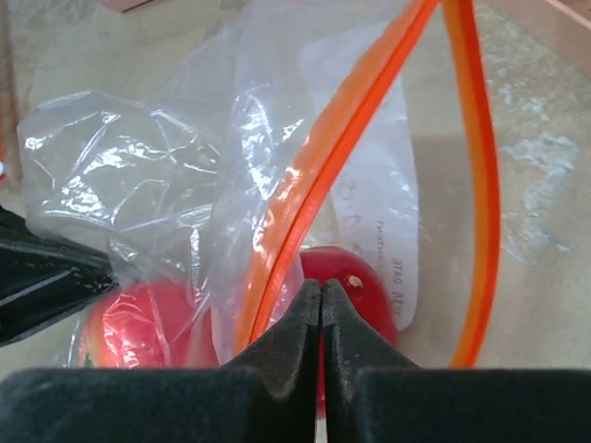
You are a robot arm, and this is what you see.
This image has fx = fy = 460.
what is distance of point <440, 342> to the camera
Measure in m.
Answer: 0.212
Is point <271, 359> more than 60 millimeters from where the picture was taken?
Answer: yes
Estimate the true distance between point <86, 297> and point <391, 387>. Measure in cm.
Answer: 26.9
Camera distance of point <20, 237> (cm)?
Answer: 24.8
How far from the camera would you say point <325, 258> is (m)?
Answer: 0.196
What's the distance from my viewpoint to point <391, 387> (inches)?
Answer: 1.3
